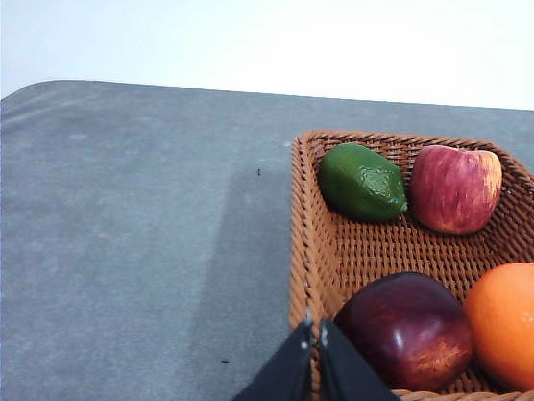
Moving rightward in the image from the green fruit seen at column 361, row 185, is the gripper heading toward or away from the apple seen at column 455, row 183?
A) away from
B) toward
B
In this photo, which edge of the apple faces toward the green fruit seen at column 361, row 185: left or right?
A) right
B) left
B
